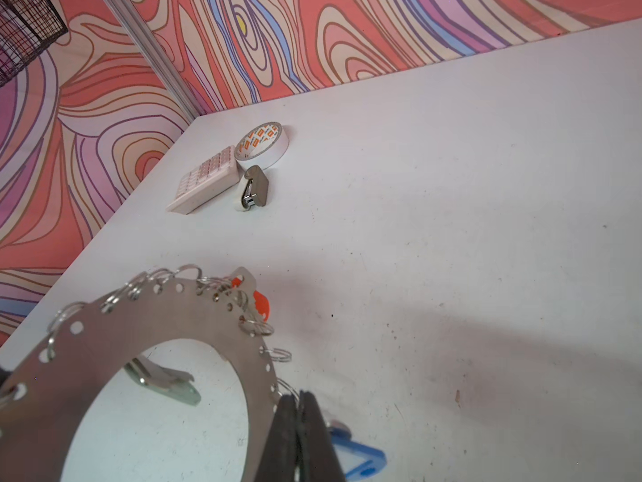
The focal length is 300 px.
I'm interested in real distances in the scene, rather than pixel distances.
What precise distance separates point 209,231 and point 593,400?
1.343 ft

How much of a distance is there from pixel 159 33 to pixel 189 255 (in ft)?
1.824

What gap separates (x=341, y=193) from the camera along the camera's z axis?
36.5 centimetres

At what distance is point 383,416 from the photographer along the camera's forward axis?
213 mm

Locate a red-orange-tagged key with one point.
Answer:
(261, 307)

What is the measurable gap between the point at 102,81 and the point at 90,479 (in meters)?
0.686

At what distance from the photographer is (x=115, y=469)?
0.261 metres

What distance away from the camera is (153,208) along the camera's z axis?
0.543 meters

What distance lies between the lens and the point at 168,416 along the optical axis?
274 mm

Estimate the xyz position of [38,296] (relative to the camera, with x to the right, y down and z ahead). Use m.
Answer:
(-0.567, 0.104, 0.550)

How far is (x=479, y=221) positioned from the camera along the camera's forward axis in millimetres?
275

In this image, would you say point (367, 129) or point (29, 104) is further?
point (29, 104)

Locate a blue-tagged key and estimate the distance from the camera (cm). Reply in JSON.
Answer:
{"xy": [359, 459], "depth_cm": 20.3}

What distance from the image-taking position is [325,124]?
1.561 ft

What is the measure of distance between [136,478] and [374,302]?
0.824ft

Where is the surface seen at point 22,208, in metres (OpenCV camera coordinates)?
(-0.570, -0.058, 0.518)

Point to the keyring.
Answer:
(169, 314)

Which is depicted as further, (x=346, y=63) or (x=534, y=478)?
(x=346, y=63)

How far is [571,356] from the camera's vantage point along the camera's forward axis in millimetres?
198
